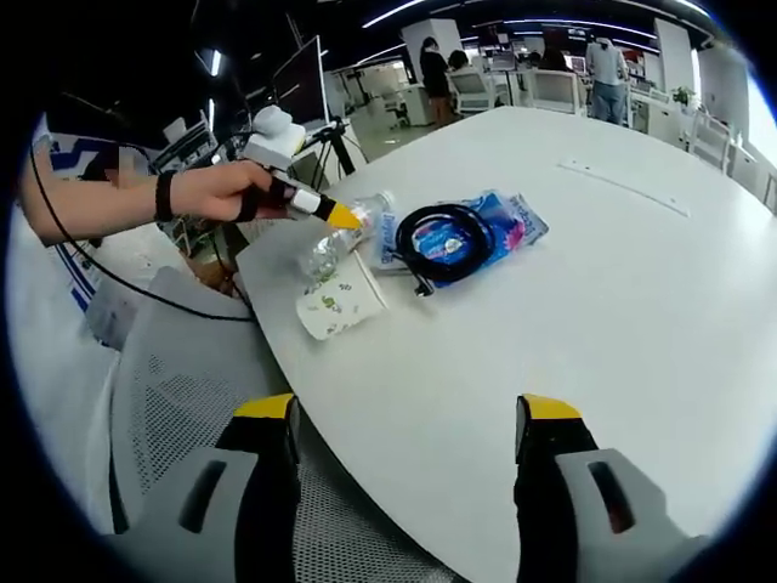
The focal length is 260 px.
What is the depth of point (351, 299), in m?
0.232
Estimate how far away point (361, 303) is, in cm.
23.3
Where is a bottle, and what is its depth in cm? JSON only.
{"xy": [319, 264], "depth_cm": 36.6}
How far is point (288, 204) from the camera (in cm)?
27.9
